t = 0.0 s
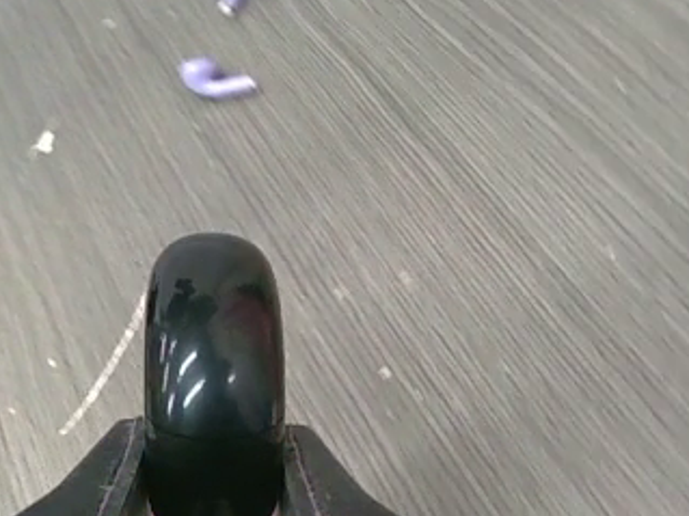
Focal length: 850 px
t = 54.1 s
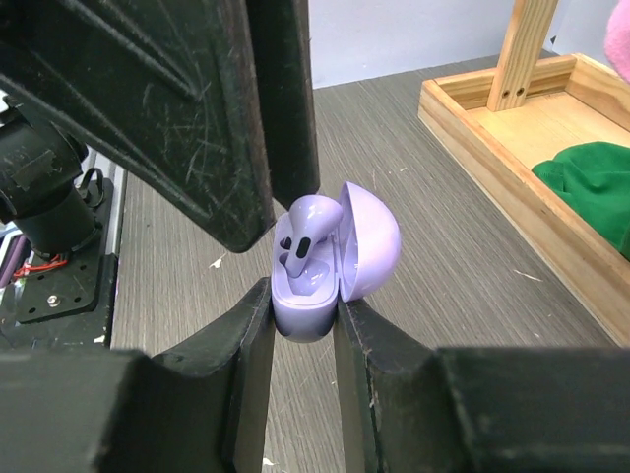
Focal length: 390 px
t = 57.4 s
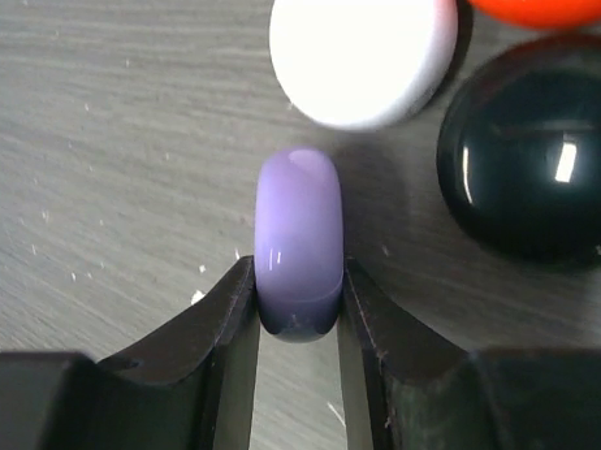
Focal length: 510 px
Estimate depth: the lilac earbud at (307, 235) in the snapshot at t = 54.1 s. Around 0.116 meters.
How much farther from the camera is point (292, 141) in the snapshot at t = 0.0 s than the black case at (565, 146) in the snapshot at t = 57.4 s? 0.236 meters.
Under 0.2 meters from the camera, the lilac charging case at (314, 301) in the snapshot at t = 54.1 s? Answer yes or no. Yes.
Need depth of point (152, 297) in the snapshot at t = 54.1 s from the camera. Around 0.363 meters.
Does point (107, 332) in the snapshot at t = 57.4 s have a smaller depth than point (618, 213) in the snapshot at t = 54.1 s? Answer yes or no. Yes.
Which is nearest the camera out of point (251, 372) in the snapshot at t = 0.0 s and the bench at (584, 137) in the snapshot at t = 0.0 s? Point (251, 372) in the snapshot at t = 0.0 s.
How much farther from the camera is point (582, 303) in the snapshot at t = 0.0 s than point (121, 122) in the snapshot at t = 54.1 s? 0.183 meters.
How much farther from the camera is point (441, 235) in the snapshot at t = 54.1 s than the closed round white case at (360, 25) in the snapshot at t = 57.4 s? 0.270 meters.
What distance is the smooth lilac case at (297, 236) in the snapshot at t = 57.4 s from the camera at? Around 0.115 meters.
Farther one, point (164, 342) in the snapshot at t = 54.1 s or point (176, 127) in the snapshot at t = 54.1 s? Point (164, 342) in the snapshot at t = 54.1 s.
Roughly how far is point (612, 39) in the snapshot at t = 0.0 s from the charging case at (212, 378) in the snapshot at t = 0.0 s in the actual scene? Around 0.248 meters.
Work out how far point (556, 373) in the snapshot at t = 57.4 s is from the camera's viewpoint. Around 0.033 meters.
